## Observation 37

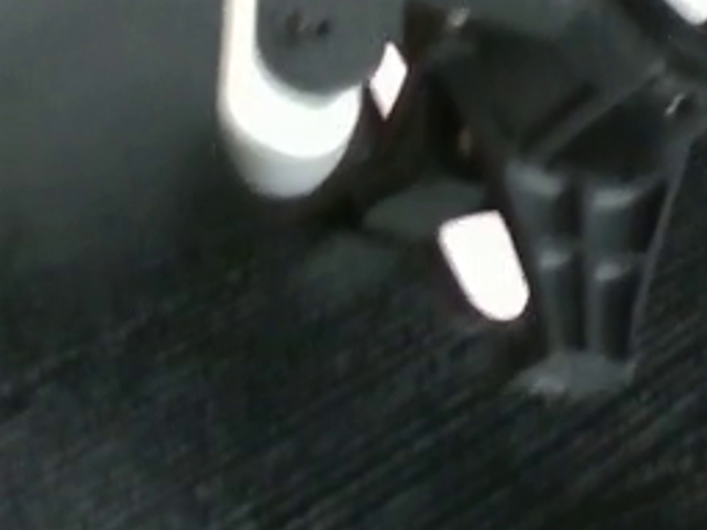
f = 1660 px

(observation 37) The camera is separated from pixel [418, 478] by 426 millimeters.
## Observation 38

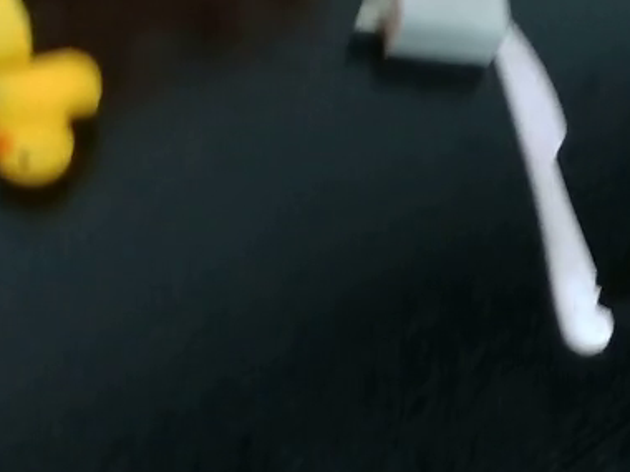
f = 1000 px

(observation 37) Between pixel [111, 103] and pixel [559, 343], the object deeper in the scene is pixel [111, 103].
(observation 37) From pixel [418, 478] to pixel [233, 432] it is 52 millimeters.
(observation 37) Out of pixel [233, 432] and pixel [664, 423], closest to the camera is pixel [233, 432].
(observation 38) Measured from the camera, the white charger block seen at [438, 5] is 461 millimeters away.
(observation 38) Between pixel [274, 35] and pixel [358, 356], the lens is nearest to pixel [358, 356].
